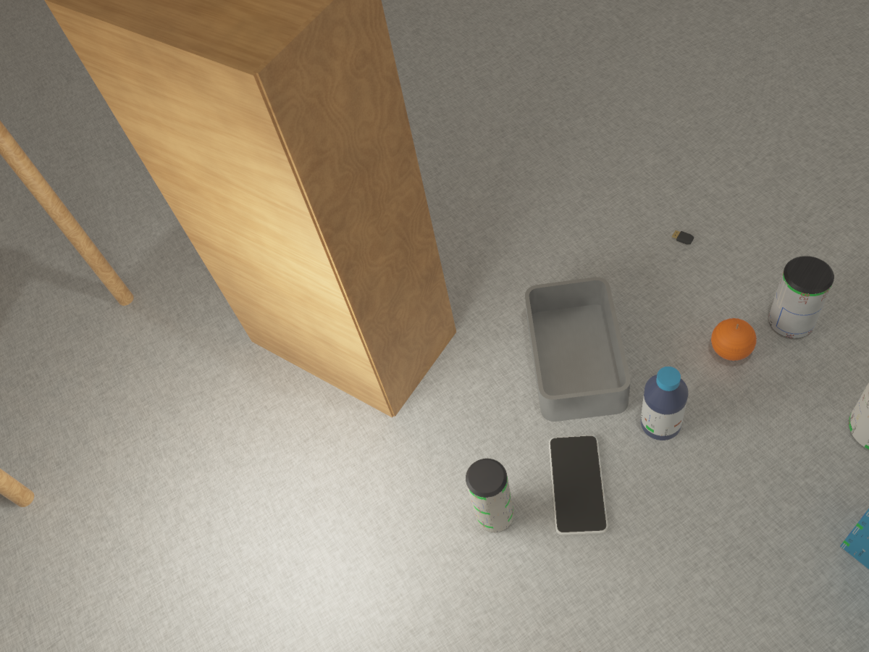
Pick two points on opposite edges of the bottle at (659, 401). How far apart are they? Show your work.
Actual size: about 5.5 cm
Endpoints: (643, 399), (685, 406)
Apparent size = sqrt((685 - 643)^2 + (406 - 399)^2) = 43 px
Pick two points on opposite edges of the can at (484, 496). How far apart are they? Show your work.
Actual size: about 4.9 cm
Endpoints: (471, 500), (509, 490)
Apparent size = sqrt((509 - 471)^2 + (500 - 490)^2) = 39 px
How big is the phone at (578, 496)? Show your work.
Actual size: about 14.2 cm
Endpoints: (574, 436), (582, 534)
Apparent size = sqrt((582 - 574)^2 + (534 - 436)^2) = 98 px
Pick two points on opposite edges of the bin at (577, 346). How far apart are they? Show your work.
Actual size: about 21.6 cm
Endpoints: (568, 280), (588, 417)
Apparent size = sqrt((588 - 568)^2 + (417 - 280)^2) = 138 px
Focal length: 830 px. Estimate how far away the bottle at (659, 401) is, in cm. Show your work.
Depth = focal length * actual size / apparent size = 830 * 5.5 / 43 = 106.2 cm
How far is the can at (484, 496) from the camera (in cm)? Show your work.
Depth = focal length * actual size / apparent size = 830 * 4.9 / 39 = 104.3 cm
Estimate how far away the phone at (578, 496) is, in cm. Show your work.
Depth = focal length * actual size / apparent size = 830 * 14.2 / 98 = 120.3 cm
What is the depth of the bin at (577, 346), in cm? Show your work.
Depth = focal length * actual size / apparent size = 830 * 21.6 / 138 = 129.9 cm
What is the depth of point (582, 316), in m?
1.31
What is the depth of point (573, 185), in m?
1.47
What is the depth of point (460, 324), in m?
1.34
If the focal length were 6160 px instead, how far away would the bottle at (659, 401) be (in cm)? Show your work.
Depth = focal length * actual size / apparent size = 6160 * 5.5 / 43 = 787.9 cm
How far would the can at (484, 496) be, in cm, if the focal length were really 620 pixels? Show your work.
Depth = focal length * actual size / apparent size = 620 * 4.9 / 39 = 77.9 cm
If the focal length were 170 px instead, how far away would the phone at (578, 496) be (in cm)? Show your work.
Depth = focal length * actual size / apparent size = 170 * 14.2 / 98 = 24.6 cm
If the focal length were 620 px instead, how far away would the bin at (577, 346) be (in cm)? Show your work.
Depth = focal length * actual size / apparent size = 620 * 21.6 / 138 = 97.0 cm
